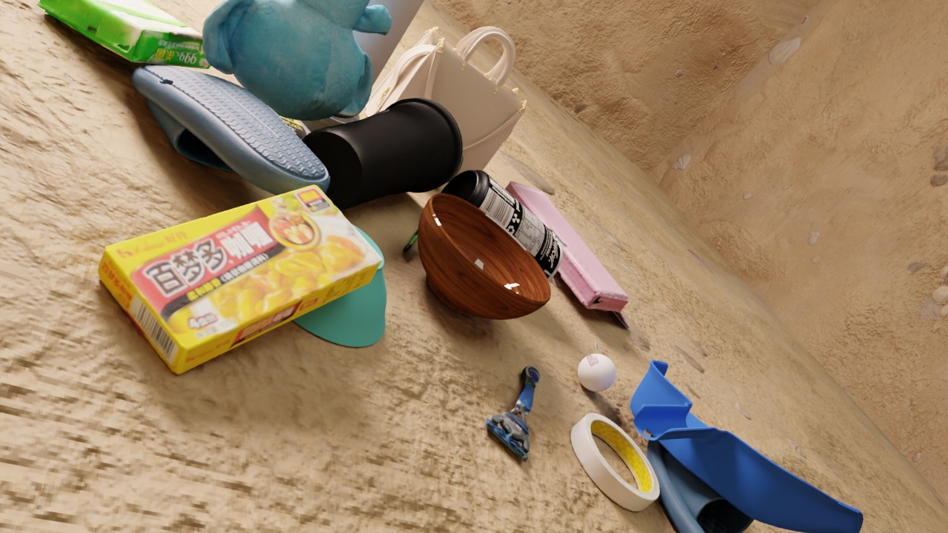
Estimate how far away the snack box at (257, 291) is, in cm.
41.0
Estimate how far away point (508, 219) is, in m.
0.729
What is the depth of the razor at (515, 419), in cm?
58.4
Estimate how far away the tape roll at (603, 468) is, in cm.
61.9
